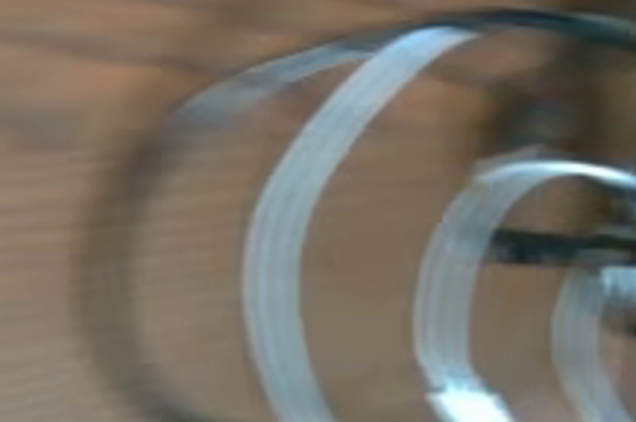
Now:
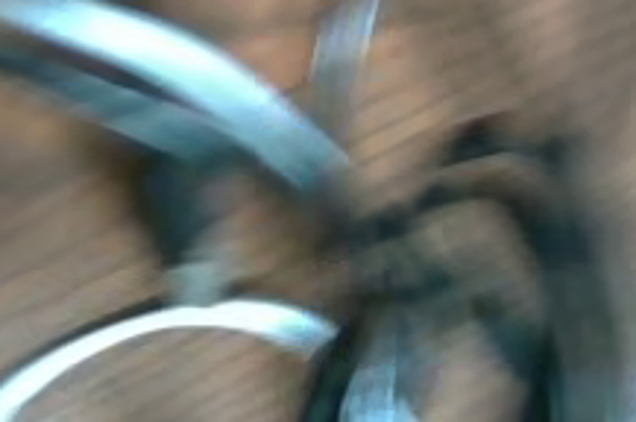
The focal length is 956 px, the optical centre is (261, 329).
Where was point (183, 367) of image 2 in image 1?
[370, 266]
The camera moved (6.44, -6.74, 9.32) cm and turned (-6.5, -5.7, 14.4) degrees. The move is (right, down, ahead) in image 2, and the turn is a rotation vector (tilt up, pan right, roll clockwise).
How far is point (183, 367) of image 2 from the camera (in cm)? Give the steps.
Match in image 1: (370, 266)
Lens distortion: small
Without the rotation = (370, 266) rotated by (6.5, 5.7, -14.4) degrees = (436, 117)
Shift in x = 436 - 183 = 253 px
Pixels from centre = 436 - 261 = 175 px
Depth = (focal length × move right - pixels from centre × move ahead) / shift = (956 × 6.44 - 175 × 9.32) / 253 = (6156.64 - 1631) / 253 = 4525.64 / 253 = 17.9 cm
